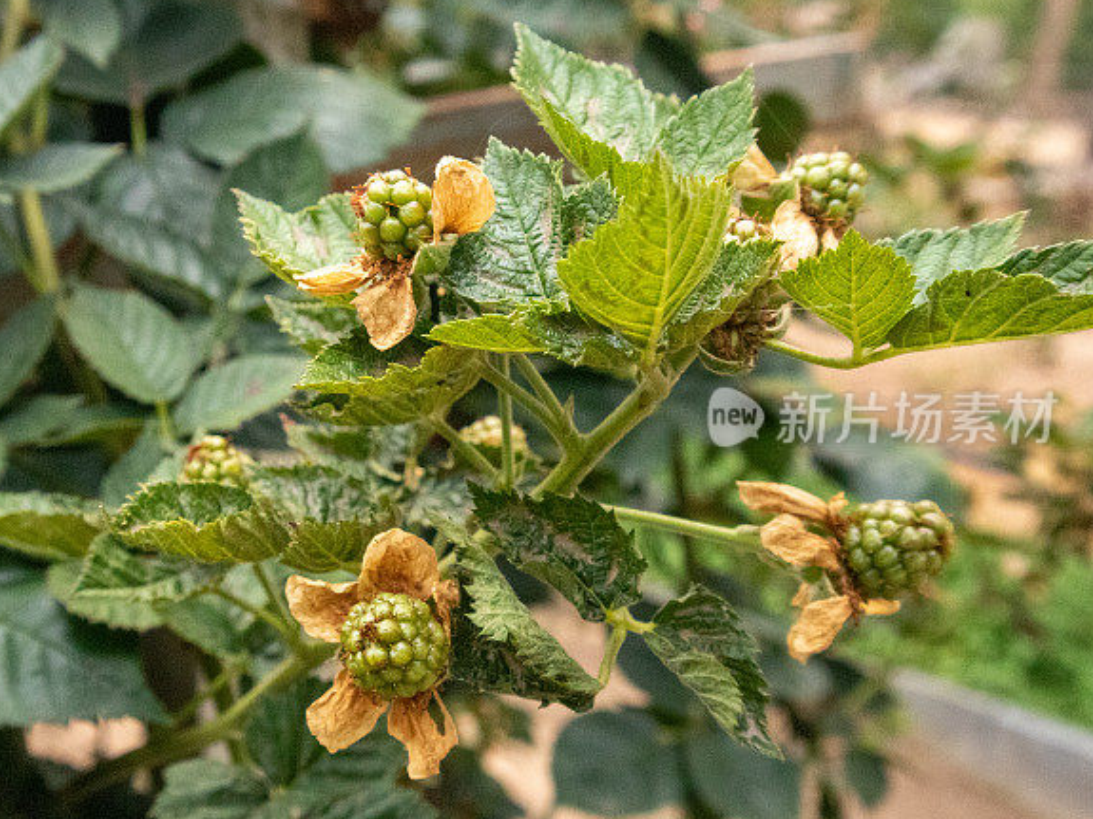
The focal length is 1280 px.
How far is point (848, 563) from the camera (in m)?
0.177
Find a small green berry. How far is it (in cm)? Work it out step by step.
Pixel: (394, 647)
Endpoints: (348, 614), (441, 677)
Apparent size = sqrt((441 - 348)**2 + (677 - 614)**2) = 112 px
Physical size ~ 1.4 cm
Depth = focal length * physical size / apparent size = 1280 * 1.4 / 112 = 16.0 cm
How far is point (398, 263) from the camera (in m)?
0.168
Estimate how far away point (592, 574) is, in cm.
17.5
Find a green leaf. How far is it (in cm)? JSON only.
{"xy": [12, 652], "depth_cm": 27.9}
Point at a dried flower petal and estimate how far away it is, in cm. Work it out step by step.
Pixel: (782, 500)
Endpoints: (738, 489), (827, 512)
Apparent size = sqrt((827 - 738)**2 + (512 - 489)**2) = 92 px
Physical size ~ 1.3 cm
Depth = focal length * physical size / apparent size = 1280 * 1.3 / 92 = 18.1 cm
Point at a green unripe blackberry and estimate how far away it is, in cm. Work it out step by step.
Pixel: (896, 546)
Endpoints: (844, 559), (953, 531)
Apparent size = sqrt((953 - 844)**2 + (559 - 531)**2) = 113 px
Physical size ~ 1.5 cm
Depth = focal length * physical size / apparent size = 1280 * 1.5 / 113 = 17.0 cm
